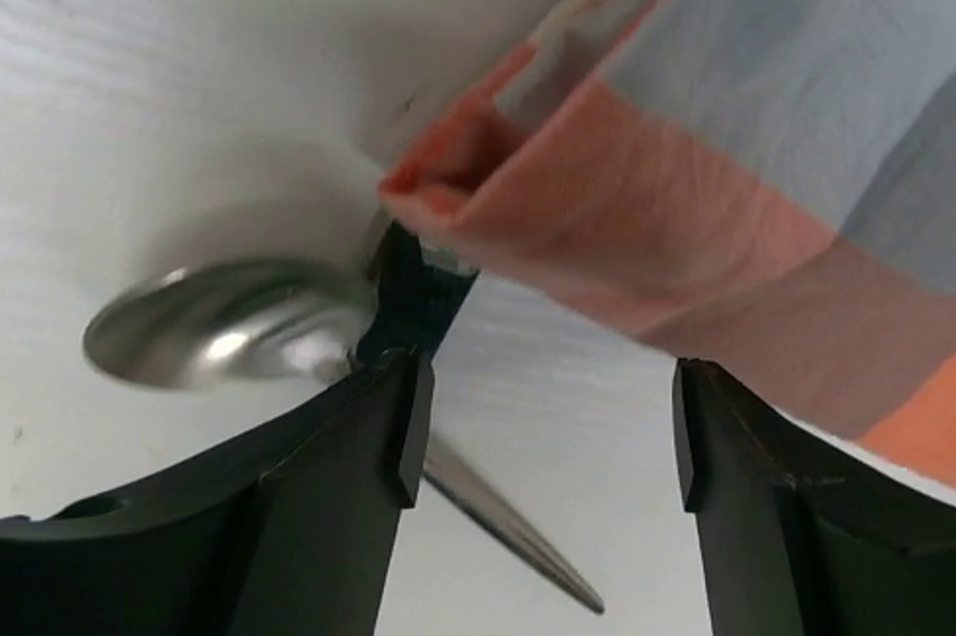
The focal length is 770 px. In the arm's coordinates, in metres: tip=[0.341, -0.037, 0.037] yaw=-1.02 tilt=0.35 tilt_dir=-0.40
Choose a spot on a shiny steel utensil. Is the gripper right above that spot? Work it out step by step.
Shiny steel utensil: at (279, 318)
Where the gripper would land: (521, 302)
Offset right in the picture ≈ -0.047 m
Offset up in the picture ≈ 0.013 m, ignoring height (the point only appears below the landing spot because of the viewpoint)
Picture right, in the arm's axes = (cos(yaw), sin(yaw)) = (cos(-1.02), sin(-1.02)) = (0.523, -0.852)
Picture up, in the arm's axes = (-sin(yaw), cos(yaw)) = (0.852, 0.523)
Move = offset right × picture right + offset up × picture up = -0.047 × (0.523, -0.852) + 0.013 × (0.852, 0.523) = (-0.014, 0.047) m
Target = tip + move = (0.341, -0.037) + (-0.014, 0.047) = (0.327, 0.010) m
Distance to move = √((-0.014)² + 0.047²) = 0.049 m
Lined up (within 0.02 m)? 0.049 ≥ 0.02, so no
